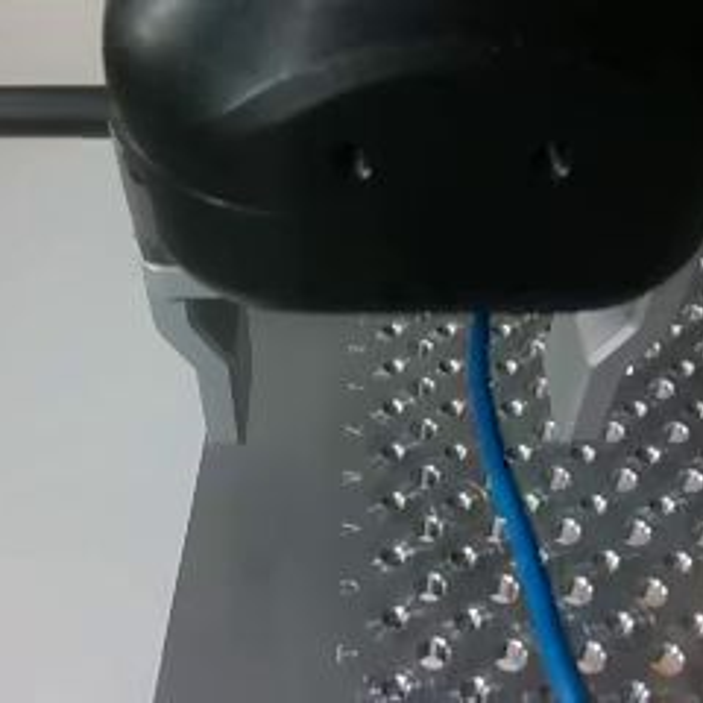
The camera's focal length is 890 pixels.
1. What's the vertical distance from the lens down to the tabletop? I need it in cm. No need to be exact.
22
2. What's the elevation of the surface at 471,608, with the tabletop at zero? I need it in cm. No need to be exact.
0
